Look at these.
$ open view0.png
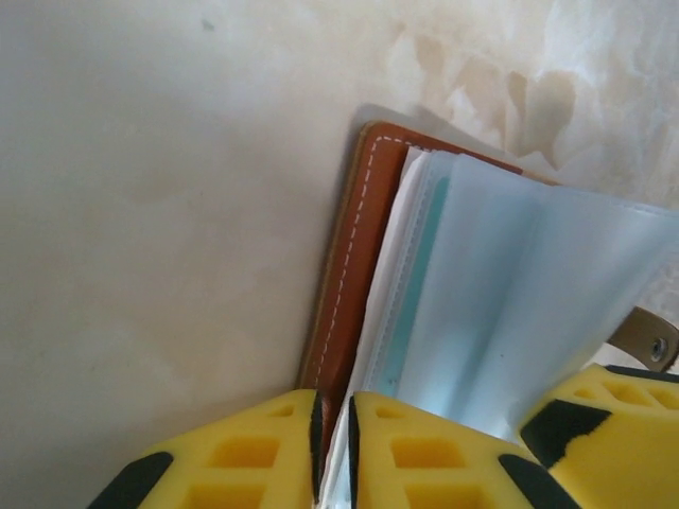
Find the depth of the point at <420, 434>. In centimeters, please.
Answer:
Around 7.0 centimetres.
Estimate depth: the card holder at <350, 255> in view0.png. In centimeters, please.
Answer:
Around 8.8 centimetres.
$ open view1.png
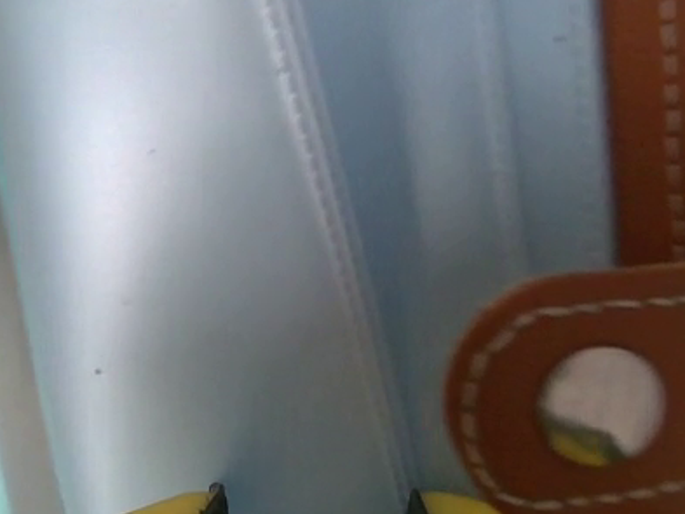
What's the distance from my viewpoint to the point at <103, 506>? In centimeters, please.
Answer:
Around 9.6 centimetres.
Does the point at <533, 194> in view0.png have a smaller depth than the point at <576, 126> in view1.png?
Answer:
No.
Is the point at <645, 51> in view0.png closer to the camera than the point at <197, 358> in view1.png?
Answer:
No.
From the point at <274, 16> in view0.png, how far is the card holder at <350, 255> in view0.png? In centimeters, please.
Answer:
Around 4.6 centimetres.
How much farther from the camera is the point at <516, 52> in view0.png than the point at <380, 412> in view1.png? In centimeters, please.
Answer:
2.0 centimetres.
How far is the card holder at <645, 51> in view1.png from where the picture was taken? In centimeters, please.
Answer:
Around 7.7 centimetres.
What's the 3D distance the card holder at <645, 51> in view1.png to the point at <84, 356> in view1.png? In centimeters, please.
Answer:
Around 7.9 centimetres.
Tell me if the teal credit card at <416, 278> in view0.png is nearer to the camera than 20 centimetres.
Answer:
Yes.
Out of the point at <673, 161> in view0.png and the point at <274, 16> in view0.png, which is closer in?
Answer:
The point at <274, 16> in view0.png.
